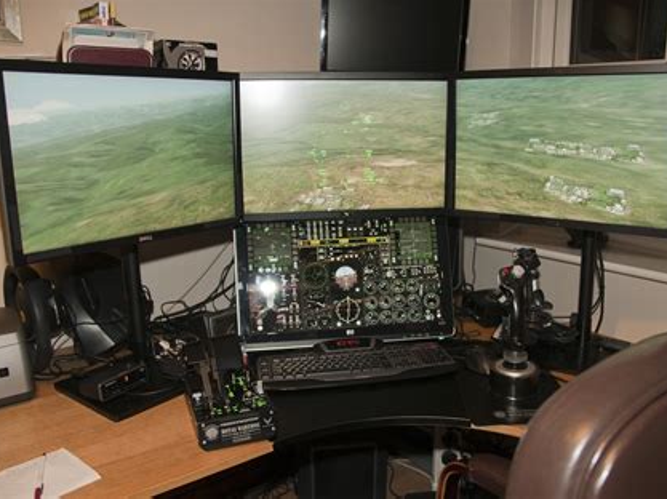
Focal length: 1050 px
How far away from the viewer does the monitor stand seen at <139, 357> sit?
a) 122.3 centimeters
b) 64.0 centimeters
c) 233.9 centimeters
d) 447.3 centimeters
c

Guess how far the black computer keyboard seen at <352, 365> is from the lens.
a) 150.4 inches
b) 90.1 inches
b

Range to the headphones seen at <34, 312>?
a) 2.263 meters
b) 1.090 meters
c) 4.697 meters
a

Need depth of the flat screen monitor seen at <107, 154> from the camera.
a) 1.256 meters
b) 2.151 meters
b

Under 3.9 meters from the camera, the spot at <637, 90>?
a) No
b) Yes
b

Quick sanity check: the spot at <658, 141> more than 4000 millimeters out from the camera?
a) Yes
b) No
b

